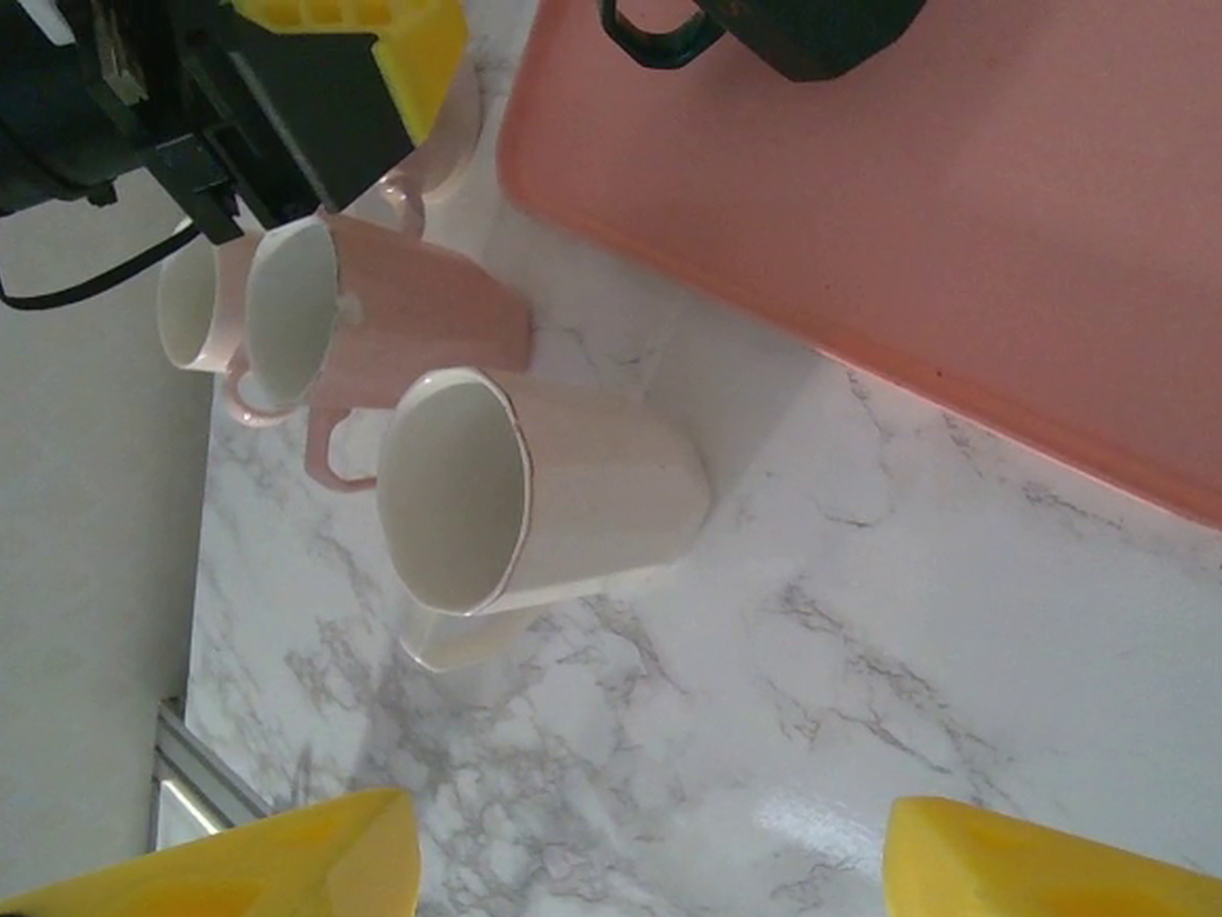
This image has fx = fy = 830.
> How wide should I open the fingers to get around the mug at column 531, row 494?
My estimate is 11.3 cm.
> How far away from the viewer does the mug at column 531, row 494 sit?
That's 25.4 cm.
